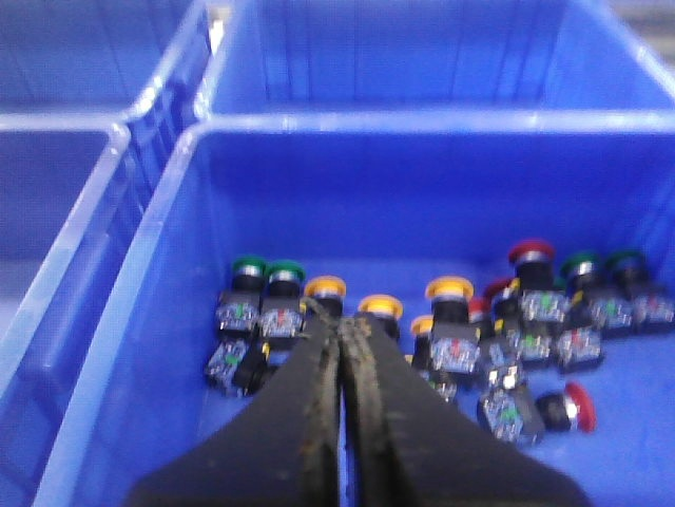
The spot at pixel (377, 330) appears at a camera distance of 11.8 centimeters.
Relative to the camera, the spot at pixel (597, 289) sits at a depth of 45.5 centimeters.
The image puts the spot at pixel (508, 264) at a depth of 51.1 centimeters.
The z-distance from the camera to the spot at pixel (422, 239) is 48.9 centimeters.
